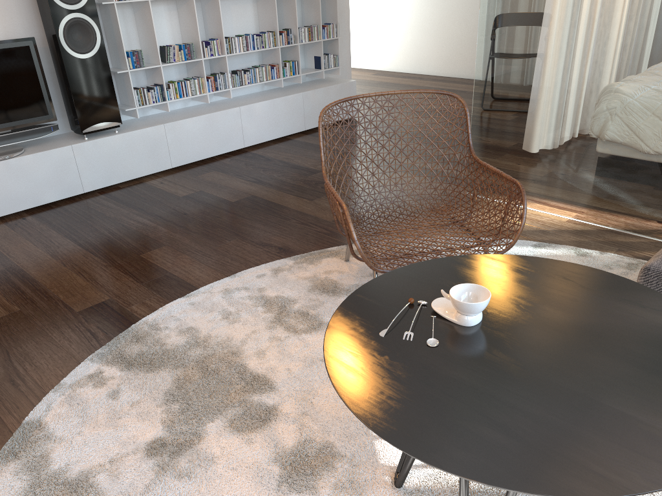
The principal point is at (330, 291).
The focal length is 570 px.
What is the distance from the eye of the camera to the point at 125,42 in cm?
387

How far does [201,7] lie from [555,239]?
307 cm

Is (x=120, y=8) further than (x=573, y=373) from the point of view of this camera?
Yes

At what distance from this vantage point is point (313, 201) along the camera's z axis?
3366 millimetres

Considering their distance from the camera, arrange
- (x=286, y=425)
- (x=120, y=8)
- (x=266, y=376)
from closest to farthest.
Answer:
1. (x=286, y=425)
2. (x=266, y=376)
3. (x=120, y=8)

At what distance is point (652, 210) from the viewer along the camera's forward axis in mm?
2666

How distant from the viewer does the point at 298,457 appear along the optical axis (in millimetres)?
1590

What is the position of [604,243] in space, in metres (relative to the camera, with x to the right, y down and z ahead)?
(1.29, -0.22, 2.69)

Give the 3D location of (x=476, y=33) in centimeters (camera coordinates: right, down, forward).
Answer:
(163, -289, 641)

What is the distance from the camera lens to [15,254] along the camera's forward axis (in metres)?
2.91

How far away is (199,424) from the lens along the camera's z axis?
1.73m

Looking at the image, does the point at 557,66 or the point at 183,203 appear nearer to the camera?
the point at 557,66

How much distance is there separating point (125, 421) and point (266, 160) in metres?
2.76

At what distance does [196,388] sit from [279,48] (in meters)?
3.44

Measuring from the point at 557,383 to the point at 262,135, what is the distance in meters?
3.80

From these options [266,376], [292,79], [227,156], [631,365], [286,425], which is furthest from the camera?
[292,79]

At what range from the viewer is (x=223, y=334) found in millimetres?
2151

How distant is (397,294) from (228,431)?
2.21 ft

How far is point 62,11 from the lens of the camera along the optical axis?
10.6 ft

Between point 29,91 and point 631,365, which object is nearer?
point 631,365

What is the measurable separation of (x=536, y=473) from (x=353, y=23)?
25.2ft

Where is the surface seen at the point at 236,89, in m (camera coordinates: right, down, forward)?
(-0.76, -1.62, 4.60)

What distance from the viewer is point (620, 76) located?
255 centimetres
